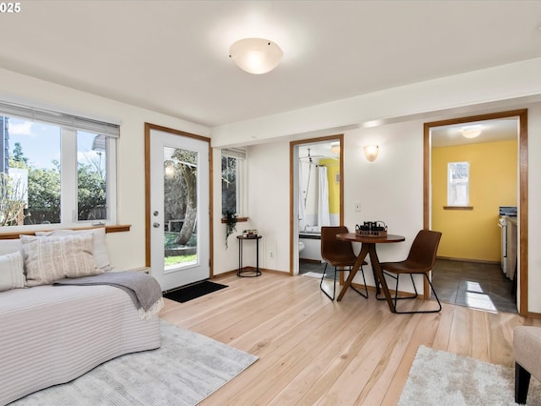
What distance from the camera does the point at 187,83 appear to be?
2.83 metres

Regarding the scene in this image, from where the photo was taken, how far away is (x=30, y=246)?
2359mm

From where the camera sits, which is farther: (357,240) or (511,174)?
(511,174)

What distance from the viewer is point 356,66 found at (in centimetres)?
240

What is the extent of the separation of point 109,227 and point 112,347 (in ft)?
4.77

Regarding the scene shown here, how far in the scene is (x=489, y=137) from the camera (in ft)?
16.1

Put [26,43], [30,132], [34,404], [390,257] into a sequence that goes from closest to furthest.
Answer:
1. [34,404]
2. [26,43]
3. [30,132]
4. [390,257]

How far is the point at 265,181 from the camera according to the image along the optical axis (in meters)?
4.91

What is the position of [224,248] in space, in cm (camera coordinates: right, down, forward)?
(-74, 73, 463)

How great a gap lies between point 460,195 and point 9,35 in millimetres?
6678

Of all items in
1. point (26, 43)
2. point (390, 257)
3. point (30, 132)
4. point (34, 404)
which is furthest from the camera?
point (390, 257)

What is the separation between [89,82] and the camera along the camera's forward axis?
9.31 feet

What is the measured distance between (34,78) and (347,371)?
12.1 feet

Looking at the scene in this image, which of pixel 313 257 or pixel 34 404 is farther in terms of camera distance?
pixel 313 257

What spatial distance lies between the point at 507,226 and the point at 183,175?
4.99 metres

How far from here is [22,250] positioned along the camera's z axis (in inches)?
93.0

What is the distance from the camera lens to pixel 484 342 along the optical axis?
90.9 inches

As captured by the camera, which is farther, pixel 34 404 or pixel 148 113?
pixel 148 113

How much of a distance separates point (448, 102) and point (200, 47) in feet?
7.26

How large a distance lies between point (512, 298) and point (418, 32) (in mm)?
3315

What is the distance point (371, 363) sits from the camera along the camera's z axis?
2057mm

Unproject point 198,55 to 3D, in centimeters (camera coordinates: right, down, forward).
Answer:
(-57, -117, 229)

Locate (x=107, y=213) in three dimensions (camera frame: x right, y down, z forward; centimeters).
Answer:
(-186, 11, 334)
